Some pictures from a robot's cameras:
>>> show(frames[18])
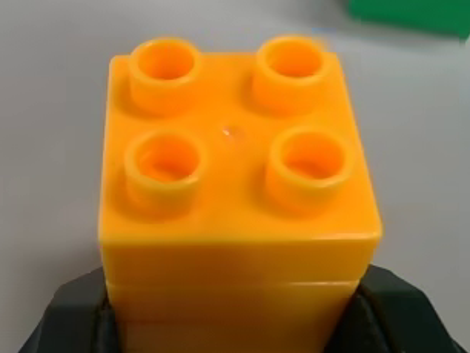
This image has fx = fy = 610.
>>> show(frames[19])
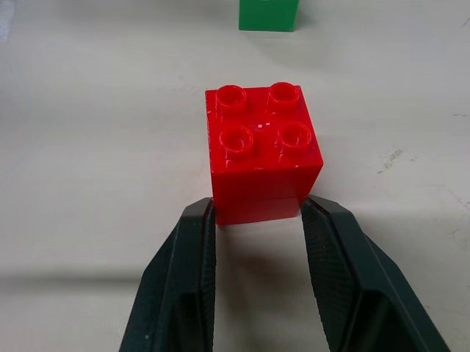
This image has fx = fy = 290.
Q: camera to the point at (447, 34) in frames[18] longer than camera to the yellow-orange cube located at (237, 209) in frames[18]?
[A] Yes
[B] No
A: A
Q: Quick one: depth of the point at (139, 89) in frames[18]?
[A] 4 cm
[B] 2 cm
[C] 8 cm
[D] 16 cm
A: C
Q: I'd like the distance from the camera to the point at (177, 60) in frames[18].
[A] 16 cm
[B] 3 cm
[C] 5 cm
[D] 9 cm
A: D
